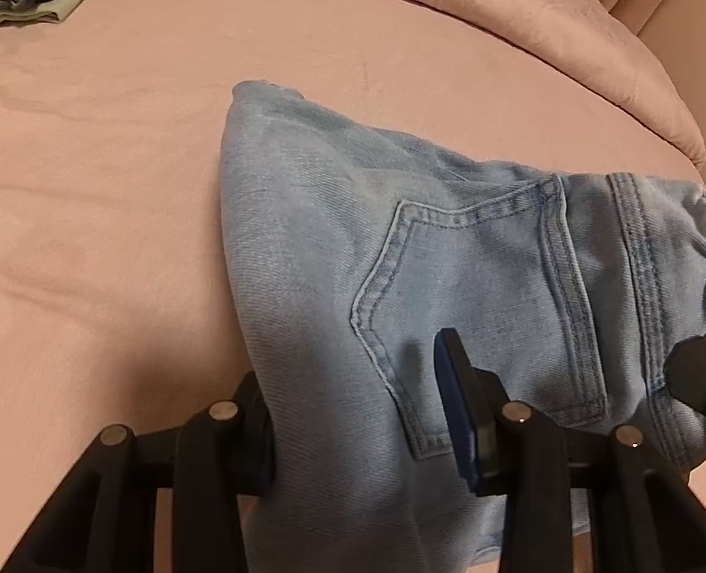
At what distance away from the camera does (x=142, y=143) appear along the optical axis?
0.599 ft

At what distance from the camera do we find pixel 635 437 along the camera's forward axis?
2.51 inches

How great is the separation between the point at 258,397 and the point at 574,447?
3.03 inches

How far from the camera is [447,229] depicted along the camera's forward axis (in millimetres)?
159

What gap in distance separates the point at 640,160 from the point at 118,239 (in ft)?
1.956

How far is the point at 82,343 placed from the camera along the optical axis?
0.441ft

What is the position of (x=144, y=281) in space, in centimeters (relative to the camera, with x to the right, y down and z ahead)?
(-9.4, 0.0, 15.6)

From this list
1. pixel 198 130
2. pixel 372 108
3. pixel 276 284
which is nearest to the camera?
pixel 276 284

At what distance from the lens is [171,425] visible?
137 mm

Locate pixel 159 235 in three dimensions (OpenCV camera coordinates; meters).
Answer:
(-0.094, -0.023, 0.167)

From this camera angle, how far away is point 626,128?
17.38 inches

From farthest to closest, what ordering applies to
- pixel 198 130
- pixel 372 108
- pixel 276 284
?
pixel 372 108 > pixel 198 130 > pixel 276 284

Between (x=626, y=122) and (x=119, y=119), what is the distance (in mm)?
651

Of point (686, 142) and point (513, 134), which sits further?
point (686, 142)

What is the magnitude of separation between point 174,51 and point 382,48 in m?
0.186

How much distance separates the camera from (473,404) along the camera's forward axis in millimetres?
86

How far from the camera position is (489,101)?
322mm

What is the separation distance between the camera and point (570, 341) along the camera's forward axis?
5.33 inches

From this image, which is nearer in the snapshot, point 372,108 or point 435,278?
point 435,278

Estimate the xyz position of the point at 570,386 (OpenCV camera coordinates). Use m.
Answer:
(0.087, 0.043, 0.134)

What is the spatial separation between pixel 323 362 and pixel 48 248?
0.147m

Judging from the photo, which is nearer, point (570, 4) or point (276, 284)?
point (276, 284)

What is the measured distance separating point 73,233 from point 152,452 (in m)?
0.134
